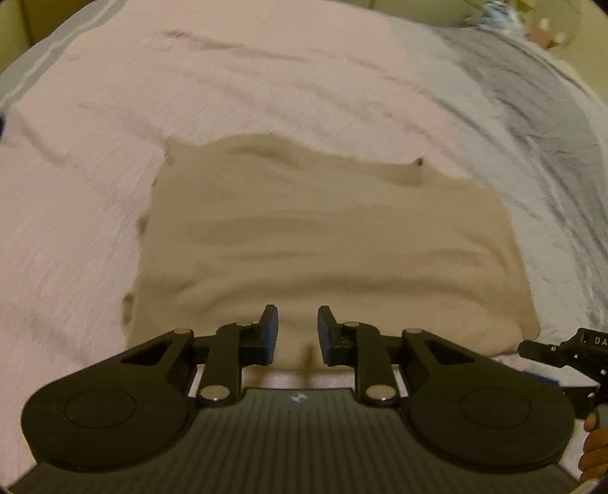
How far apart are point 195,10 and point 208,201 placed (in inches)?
26.88

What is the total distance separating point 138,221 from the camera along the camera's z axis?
0.823ft

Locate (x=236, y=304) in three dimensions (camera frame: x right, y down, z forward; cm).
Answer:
(-5.2, 5.0, 22.1)

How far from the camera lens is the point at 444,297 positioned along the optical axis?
25.8 centimetres

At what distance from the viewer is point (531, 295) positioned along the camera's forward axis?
265mm

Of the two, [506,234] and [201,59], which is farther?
[201,59]

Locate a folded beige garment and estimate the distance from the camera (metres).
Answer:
(327, 258), 0.260 metres

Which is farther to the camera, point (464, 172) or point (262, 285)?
point (464, 172)

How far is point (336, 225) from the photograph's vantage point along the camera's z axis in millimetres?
281

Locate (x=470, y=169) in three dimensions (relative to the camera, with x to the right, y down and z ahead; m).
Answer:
(0.268, -0.117, 0.382)

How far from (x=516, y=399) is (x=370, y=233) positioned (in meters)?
0.24

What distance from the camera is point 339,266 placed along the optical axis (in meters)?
0.26

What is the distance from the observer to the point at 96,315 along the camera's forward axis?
0.632ft

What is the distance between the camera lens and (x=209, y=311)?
0.700 feet

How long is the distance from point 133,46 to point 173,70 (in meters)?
0.20

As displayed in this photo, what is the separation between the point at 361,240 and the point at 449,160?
234 millimetres

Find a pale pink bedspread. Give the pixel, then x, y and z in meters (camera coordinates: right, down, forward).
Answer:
[213, 95], at (-0.132, -0.222, 0.371)

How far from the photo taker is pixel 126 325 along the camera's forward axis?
19.7 cm

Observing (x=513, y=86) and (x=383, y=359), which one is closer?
(x=383, y=359)
